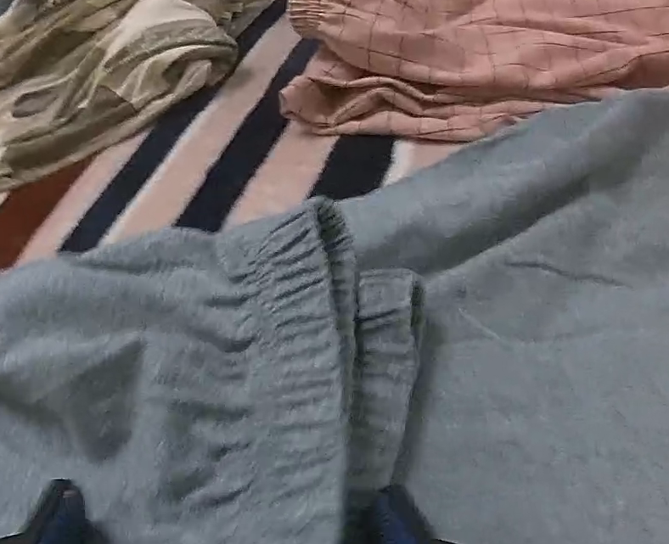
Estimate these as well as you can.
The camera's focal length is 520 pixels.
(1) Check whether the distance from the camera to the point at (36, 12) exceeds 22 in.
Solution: no
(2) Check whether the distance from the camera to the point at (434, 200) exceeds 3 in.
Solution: yes
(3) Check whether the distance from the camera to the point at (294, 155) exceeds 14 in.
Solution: no
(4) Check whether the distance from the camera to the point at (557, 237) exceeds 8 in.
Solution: no
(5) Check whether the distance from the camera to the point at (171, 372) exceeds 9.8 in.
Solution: no
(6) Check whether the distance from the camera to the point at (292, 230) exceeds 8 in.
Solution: no
